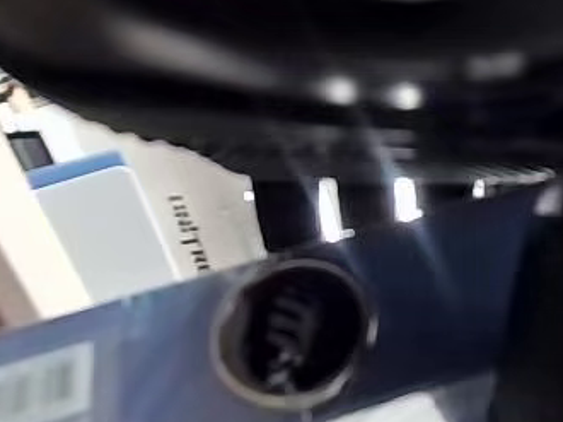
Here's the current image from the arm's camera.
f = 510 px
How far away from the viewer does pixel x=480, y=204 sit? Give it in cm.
approx. 7.6 cm
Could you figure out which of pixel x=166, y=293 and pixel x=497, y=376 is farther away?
pixel x=166, y=293
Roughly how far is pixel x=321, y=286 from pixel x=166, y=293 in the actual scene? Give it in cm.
approx. 2.6 cm
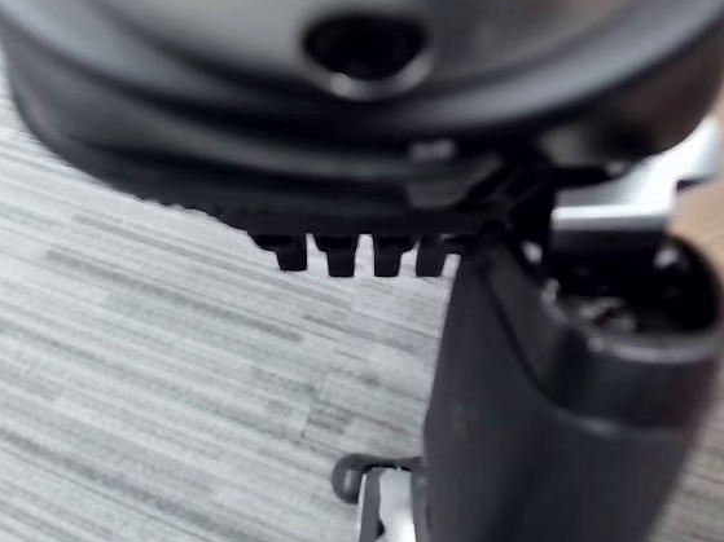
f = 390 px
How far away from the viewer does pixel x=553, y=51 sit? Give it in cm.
approx. 4.4 cm
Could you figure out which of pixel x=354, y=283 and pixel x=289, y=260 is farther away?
pixel x=354, y=283
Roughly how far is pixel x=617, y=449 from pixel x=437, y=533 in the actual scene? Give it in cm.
approx. 5.3 cm
